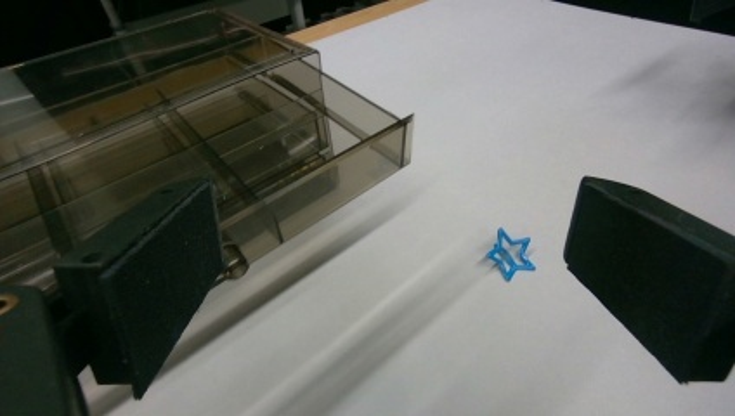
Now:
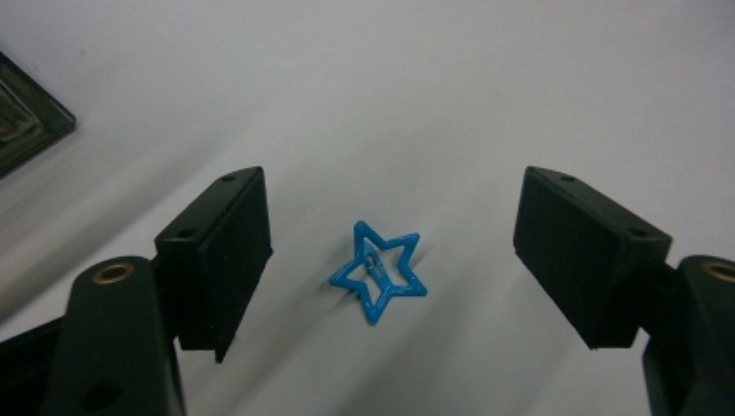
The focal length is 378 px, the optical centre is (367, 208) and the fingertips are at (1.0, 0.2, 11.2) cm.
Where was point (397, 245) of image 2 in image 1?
[518, 243]
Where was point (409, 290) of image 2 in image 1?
[526, 267]
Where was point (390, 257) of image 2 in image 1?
[515, 249]
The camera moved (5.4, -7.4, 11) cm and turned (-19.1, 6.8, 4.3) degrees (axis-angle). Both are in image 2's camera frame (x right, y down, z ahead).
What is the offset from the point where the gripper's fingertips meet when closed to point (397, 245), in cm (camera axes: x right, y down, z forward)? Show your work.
Match in image 1: (518, 243)
Lens distortion: small
Corrected for the turn = (518, 243) rotated by (19.1, -6.8, -4.3) degrees = (469, 106)
Parallax in y = 106 - 245 = -139 px
Pixels from centre = 106 - 208 = -102 px
Depth = (focal length * move down - pixels from centre * move ahead) / parallax = (378 * (-7.4) - (-102) * 11) / (-139) = (-2797.2 - (-1122)) / (-139) = -1675.2 / (-139) = 12.1 cm
Right of the camera = (x - centre x) * depth / focal length = (397 - 367) * 12.1 / 378 = 1.0 cm
Down from the camera = (y - centre y) * depth / focal length = (245 - 208) * 12.1 / 378 = 1.2 cm
Offset = (right, down, depth) - fingertips = (1.0, 1.2, 12.1) - (1.0, 0.2, 11.2) = (0.0, 1.0, 0.9) cm
Would the fingertips close on that exact spot? maybe
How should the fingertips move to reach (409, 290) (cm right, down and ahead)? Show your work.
Match in image 1: (526, 267)
Lens distortion: small
Corrected for the turn = (526, 267) rotated by (19.1, -6.8, -4.3) degrees = (475, 130)
Parallax in y = 130 - 290 = -160 px
Pixels from centre = 130 - 208 = -78 px
Depth = (focal length * move down - pixels from centre * move ahead) / parallax = (378 * (-7.4) - (-78) * 11) / (-160) = (-2797.2 - (-858)) / (-160) = -1939.2 / (-160) = 12.1 cm
Right of the camera = (x - centre x) * depth / focal length = (409 - 367) * 12.1 / 378 = 1.3 cm
Down from the camera = (y - centre y) * depth / focal length = (290 - 208) * 12.1 / 378 = 2.6 cm
Offset = (right, down, depth) - fingertips = (1.3, 2.6, 12.1) - (1.0, 0.2, 11.2) = (0.3, 2.4, 0.9) cm
Would the fingertips close on that exact spot? no
